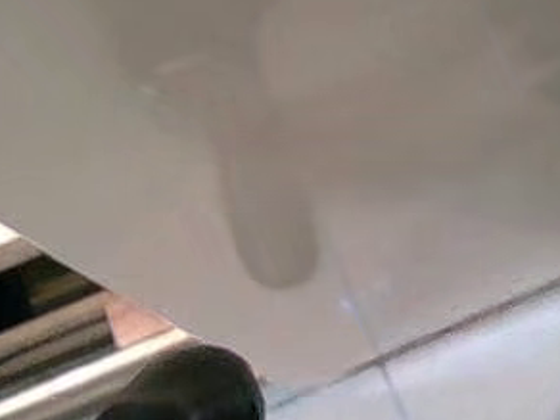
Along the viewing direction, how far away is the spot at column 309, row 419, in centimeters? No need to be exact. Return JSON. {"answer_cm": 64}
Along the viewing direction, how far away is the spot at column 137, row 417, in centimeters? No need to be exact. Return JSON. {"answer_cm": 8}
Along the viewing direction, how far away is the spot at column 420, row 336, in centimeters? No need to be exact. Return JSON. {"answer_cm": 51}
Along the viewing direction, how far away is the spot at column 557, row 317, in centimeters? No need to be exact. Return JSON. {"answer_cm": 62}
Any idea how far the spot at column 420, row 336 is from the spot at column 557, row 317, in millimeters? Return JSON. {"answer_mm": 173}
